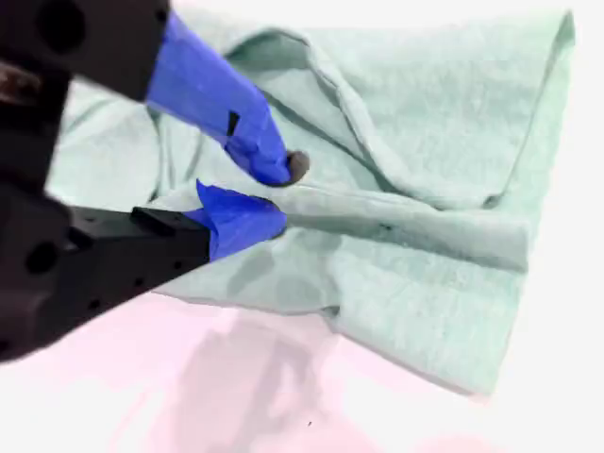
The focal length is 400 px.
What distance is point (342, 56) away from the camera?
18.8cm

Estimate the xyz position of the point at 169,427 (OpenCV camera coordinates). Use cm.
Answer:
(-6.7, 10.0, 18.1)

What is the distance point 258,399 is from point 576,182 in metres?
0.149

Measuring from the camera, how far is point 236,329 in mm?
180

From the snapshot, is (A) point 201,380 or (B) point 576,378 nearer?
(B) point 576,378

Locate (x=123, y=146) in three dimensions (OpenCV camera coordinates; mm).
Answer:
(-104, -41, 214)

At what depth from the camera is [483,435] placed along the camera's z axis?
0.131m

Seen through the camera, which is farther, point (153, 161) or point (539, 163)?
point (153, 161)

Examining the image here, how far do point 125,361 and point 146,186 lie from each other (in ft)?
0.312

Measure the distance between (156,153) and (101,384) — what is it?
129 millimetres

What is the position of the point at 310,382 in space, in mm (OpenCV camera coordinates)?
(-5, 70, 159)

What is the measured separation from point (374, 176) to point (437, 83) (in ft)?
0.156

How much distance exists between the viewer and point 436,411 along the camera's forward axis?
0.451 feet

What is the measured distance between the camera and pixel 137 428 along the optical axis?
0.188 metres

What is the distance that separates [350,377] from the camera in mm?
153

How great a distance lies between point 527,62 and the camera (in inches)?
5.97

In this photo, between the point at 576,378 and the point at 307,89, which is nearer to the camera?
the point at 576,378

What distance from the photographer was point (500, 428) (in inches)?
5.08

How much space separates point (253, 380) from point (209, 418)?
27 millimetres

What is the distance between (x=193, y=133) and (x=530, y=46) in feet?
0.494

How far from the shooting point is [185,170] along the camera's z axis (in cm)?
19.9
